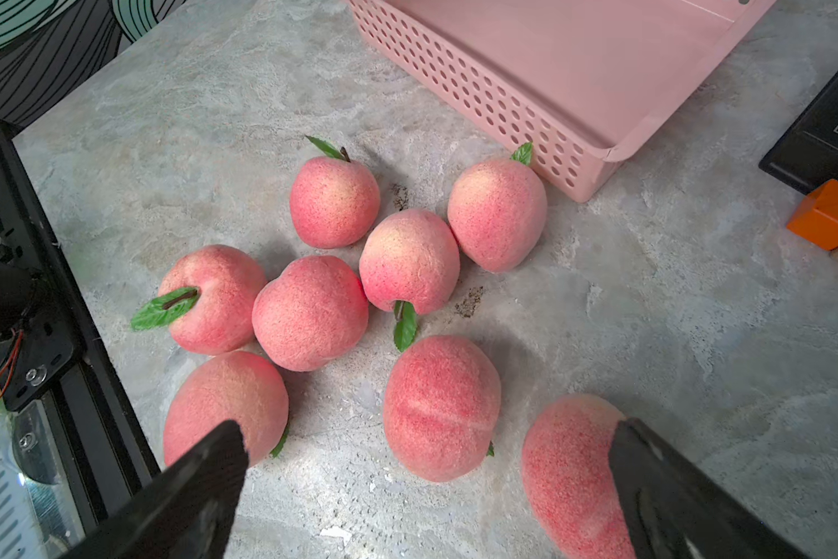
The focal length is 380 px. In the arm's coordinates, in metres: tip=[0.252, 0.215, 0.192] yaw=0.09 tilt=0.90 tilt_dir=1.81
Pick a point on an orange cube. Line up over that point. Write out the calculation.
Orange cube: pixel (832, 217)
Where the gripper would land: (460, 423)
Offset right in the image ≈ 0.247 m
Offset up in the image ≈ 0.117 m
Image right, in the arm's axes = (cos(yaw), sin(yaw)) = (cos(0.09), sin(0.09)) = (0.996, 0.090)
Image up, in the arm's axes = (-sin(yaw), cos(yaw)) = (-0.090, 0.996)
Move = offset right * image right + offset up * image up = 0.247 * (0.996, 0.090) + 0.117 * (-0.090, 0.996) = (0.235, 0.139) m
New position = tip + move = (0.252, 0.215) + (0.235, 0.139) = (0.487, 0.354) m
Distance to move = sqrt(0.235^2 + 0.139^2) = 0.273 m
Lined up already (within 0.02 m)? 0.273 >= 0.02, so no
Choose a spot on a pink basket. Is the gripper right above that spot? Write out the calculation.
Pink basket: pixel (561, 10)
Where the gripper would land: (460, 423)
Offset right in the image ≈ 0.113 m
Offset up in the image ≈ 0.360 m
Image right, in the arm's axes = (cos(yaw), sin(yaw)) = (cos(0.09), sin(0.09)) = (0.996, 0.090)
Image up, in the arm's axes = (-sin(yaw), cos(yaw)) = (-0.090, 0.996)
Move = offset right * image right + offset up * image up = 0.113 * (0.996, 0.090) + 0.360 * (-0.090, 0.996) = (0.080, 0.369) m
New position = tip + move = (0.252, 0.215) + (0.080, 0.369) = (0.332, 0.584) m
Distance to move = sqrt(0.080^2 + 0.369^2) = 0.378 m
Lined up (within 0.02 m)? 0.378 >= 0.02, so no
